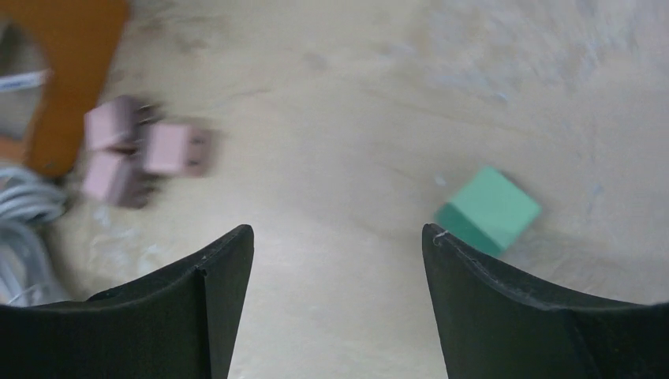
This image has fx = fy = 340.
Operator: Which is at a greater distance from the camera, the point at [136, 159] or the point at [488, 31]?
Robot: The point at [136, 159]
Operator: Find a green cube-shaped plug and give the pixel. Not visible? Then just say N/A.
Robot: [487, 209]
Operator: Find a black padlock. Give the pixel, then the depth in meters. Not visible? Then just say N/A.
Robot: N/A
